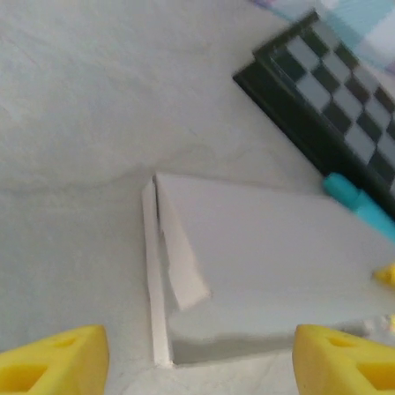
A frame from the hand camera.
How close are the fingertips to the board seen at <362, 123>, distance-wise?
~16 inches

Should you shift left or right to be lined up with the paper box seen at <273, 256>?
right

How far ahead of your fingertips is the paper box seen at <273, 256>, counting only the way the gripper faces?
~5 inches

